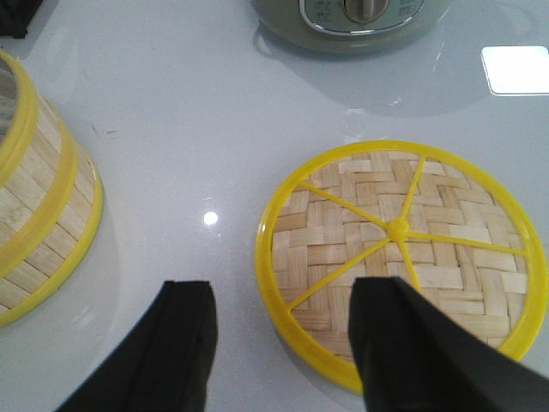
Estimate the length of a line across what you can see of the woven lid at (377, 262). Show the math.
True size ≈ 22.0 cm
Edge pixels: (260, 285), (534, 232)
Size in pixels = √((534 − 260)² + (285 − 232)²) = 279 px
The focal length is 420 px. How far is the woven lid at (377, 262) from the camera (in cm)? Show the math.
Distance from the camera = focal length × true size ÷ size in pixels = 420 × 22.0 ÷ 279 = 33.1 cm
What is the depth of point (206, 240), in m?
0.381
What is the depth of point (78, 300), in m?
0.360
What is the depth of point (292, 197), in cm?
37.2
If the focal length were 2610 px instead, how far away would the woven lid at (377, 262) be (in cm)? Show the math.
Distance from the camera = focal length × true size ÷ size in pixels = 2610 × 22.0 ÷ 279 = 205.8 cm
